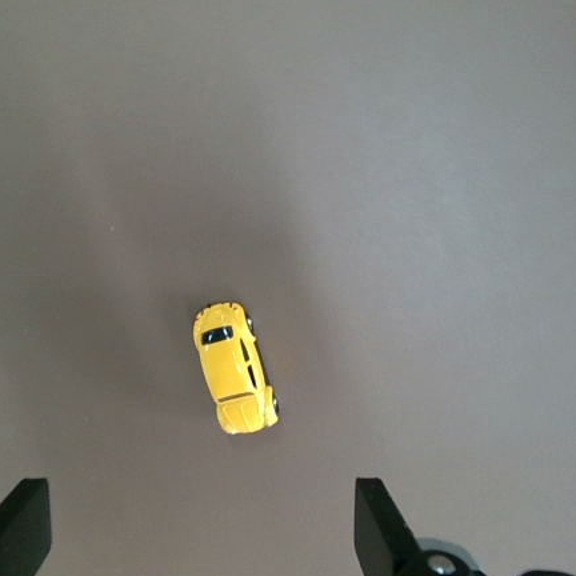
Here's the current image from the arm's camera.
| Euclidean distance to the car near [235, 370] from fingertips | 22.4cm |
